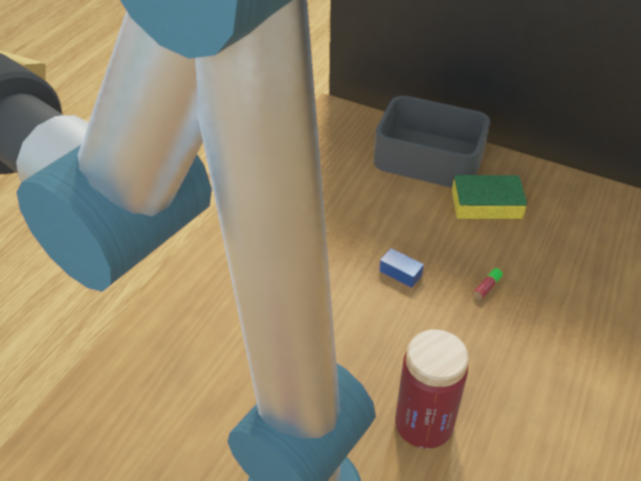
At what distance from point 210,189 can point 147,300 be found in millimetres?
437

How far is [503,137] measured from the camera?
46.27 inches

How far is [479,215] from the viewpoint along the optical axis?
1.012m

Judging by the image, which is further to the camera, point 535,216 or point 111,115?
point 535,216

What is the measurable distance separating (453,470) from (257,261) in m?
0.415

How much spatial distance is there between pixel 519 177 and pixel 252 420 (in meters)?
0.601

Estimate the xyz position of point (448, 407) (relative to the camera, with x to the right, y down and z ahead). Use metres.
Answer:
(0.124, 0.162, 0.716)

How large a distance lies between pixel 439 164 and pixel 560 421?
402 millimetres

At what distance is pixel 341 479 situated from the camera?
27.95 inches

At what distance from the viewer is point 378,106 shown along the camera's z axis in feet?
4.109

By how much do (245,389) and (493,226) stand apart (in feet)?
1.352

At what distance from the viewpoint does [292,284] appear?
0.463 meters

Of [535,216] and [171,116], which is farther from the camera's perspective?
[535,216]

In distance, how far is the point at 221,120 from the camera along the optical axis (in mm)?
385

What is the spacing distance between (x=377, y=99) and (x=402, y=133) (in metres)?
0.121

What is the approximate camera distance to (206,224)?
1.007 m

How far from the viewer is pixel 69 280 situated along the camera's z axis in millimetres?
1830

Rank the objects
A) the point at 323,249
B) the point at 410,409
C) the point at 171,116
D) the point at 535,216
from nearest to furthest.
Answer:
the point at 171,116, the point at 323,249, the point at 410,409, the point at 535,216

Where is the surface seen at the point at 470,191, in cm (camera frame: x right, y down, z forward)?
(20.6, -6.7, 101.3)

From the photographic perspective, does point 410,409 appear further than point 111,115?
Yes

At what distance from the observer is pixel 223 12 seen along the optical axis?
31.6 centimetres

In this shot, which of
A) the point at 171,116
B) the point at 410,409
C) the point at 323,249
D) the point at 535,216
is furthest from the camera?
the point at 535,216

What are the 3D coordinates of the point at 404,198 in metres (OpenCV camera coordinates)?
(0.119, -0.059, 1.047)
